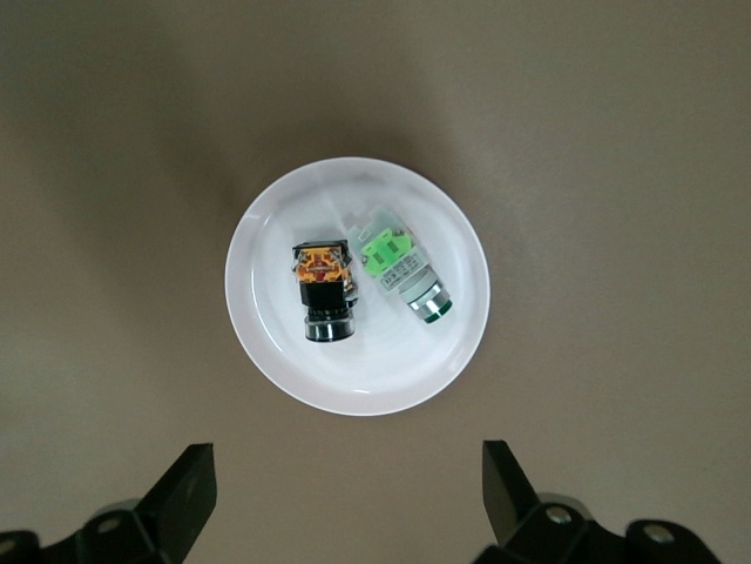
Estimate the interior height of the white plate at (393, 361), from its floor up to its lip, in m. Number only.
0.013
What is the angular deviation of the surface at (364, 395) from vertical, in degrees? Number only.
65
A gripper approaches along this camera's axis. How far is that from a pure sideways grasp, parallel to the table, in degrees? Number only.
74
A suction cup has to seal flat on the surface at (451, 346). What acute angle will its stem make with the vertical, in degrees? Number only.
22
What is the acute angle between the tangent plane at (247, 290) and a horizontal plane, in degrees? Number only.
28
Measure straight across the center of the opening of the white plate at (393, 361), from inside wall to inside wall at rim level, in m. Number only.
0.175
